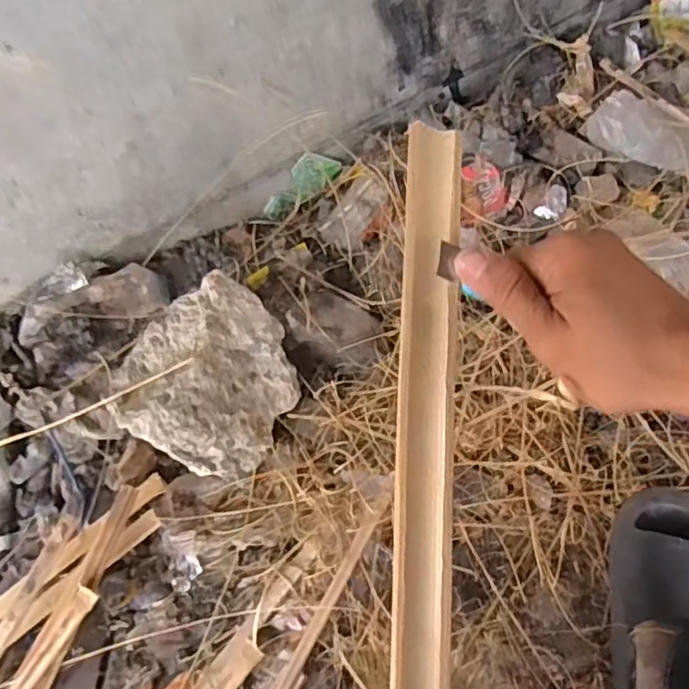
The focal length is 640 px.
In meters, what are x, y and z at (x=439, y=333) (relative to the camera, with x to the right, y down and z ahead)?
(0.051, -0.004, 0.321)

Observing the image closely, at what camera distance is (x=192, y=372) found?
2.593 feet

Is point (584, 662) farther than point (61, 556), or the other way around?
point (61, 556)

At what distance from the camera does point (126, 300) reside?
924mm

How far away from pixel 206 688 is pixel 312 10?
776 mm

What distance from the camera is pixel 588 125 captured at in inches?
35.87

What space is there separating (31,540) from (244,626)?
0.308 meters

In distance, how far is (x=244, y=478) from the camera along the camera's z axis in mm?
795

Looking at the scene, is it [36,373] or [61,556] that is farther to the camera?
[36,373]

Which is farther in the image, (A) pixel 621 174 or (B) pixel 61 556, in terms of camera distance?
(A) pixel 621 174

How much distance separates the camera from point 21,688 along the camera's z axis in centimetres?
72.6

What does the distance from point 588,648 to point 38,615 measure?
0.641 m

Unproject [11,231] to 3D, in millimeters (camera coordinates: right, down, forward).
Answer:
(-379, -125, 839)

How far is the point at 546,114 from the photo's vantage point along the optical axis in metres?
0.948

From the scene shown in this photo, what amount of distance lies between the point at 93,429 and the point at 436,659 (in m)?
0.669

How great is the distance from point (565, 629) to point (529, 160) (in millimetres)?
651

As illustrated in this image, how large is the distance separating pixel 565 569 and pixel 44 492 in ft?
2.168

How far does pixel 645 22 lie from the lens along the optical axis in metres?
0.980

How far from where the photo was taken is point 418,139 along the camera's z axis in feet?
1.125

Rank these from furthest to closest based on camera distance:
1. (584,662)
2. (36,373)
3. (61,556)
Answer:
(36,373) → (61,556) → (584,662)

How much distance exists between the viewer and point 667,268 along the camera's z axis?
826mm

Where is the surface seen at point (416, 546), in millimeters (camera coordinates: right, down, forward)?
(37, 98, 295)

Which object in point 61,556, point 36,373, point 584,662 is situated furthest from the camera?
point 36,373
